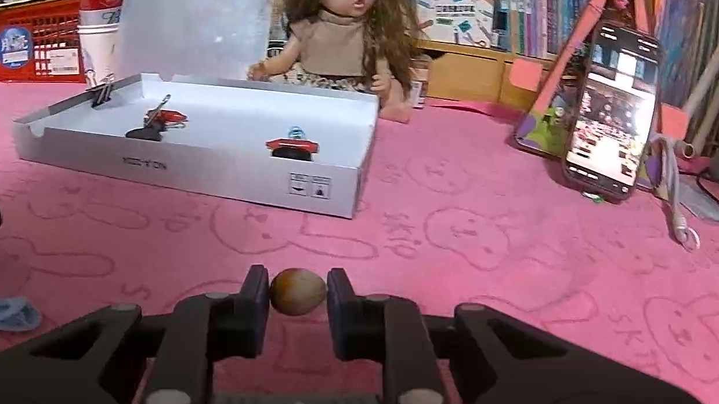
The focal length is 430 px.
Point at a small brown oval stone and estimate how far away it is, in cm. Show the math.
Pixel: (299, 293)
Endpoints: (298, 268), (298, 316)
Size in the image = 316 − 268 = 48 px
Actual size ≈ 1.5 cm
Distance from the camera = focal length × actual size ÷ size in the image = 430 × 1.5 ÷ 48 = 13.4 cm
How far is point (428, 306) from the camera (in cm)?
20.4
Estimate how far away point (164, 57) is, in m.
0.573
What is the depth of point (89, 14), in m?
0.539
